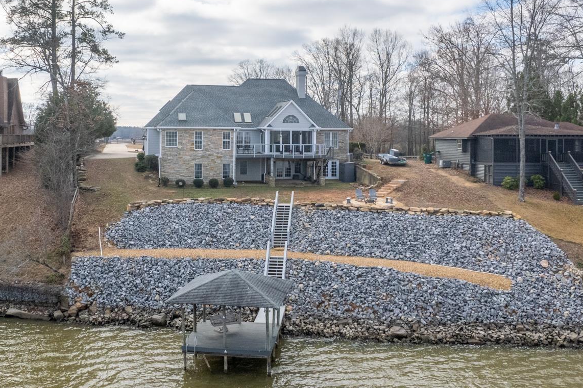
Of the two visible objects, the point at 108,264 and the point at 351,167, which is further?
the point at 351,167

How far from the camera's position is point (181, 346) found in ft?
49.9

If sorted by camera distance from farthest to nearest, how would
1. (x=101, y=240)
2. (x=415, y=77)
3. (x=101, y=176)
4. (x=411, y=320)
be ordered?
(x=415, y=77) > (x=101, y=176) > (x=101, y=240) > (x=411, y=320)

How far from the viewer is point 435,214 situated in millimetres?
24569

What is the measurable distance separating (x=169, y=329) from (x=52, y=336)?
12.3 feet

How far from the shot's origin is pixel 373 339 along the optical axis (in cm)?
1677

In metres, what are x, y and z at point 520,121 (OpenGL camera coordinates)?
(12.12, 4.00, -27.64)

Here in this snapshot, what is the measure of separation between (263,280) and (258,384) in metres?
2.75

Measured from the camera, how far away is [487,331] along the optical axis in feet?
56.6

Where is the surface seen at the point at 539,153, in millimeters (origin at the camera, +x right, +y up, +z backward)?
(14345, 2480, -30499)

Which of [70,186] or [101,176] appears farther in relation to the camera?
[101,176]

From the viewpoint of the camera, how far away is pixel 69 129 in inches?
931

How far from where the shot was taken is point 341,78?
52.8m

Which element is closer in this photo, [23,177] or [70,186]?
[70,186]

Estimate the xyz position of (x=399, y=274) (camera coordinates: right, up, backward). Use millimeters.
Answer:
(3888, -2868, -19206)

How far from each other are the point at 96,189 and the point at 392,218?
1673 centimetres

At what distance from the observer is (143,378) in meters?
13.7

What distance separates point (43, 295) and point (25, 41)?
53.8 ft

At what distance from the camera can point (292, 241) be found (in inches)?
885

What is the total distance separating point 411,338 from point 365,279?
9.20 ft

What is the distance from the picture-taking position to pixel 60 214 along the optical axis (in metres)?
22.5

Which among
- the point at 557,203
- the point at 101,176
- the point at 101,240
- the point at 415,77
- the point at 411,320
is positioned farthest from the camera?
the point at 415,77

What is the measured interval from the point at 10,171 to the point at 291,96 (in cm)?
1982
